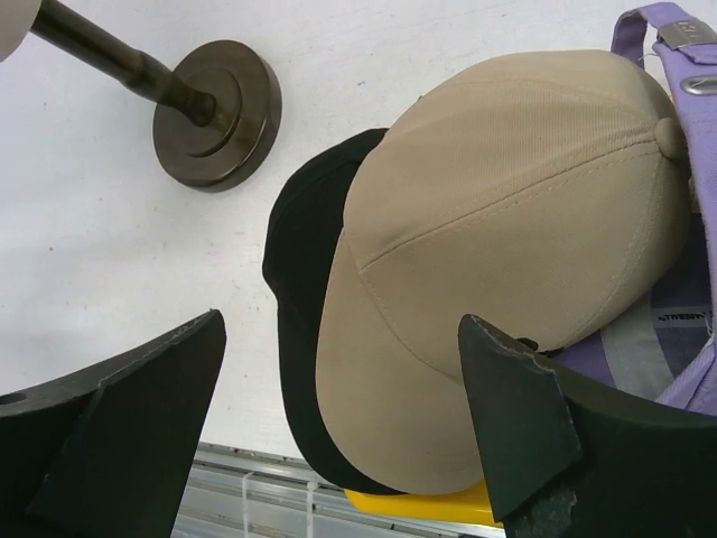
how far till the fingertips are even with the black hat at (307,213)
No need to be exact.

roughly 121mm

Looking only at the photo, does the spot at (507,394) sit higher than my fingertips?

nope

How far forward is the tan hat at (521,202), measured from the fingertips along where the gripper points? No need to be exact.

roughly 57mm

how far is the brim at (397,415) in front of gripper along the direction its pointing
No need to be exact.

roughly 16mm

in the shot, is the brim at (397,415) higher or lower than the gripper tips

lower

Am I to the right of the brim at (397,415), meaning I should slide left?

nope

